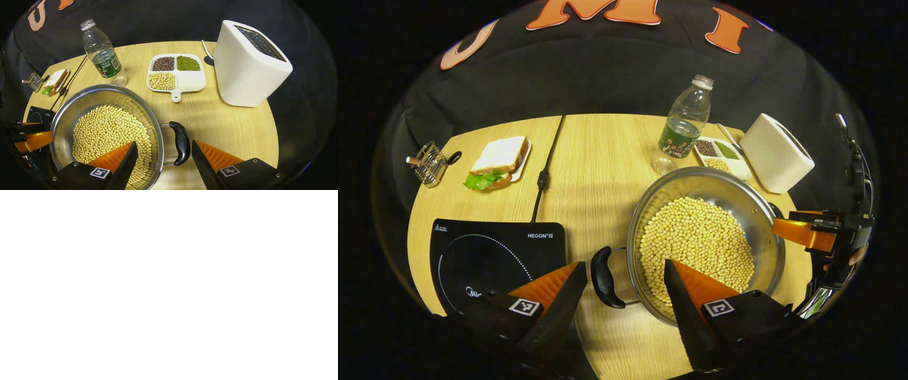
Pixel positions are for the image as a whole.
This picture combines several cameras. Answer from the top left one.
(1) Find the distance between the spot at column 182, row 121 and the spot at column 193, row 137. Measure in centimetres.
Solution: roughly 4.7 cm
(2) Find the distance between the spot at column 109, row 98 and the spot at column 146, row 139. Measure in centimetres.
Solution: roughly 12.7 cm
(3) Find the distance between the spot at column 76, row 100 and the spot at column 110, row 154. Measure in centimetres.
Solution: roughly 18.9 cm
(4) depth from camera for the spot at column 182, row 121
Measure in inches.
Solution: roughly 8.8 in
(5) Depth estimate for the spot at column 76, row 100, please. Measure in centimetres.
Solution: roughly 18.2 cm
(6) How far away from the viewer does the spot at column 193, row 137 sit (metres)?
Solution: roughly 0.199 m
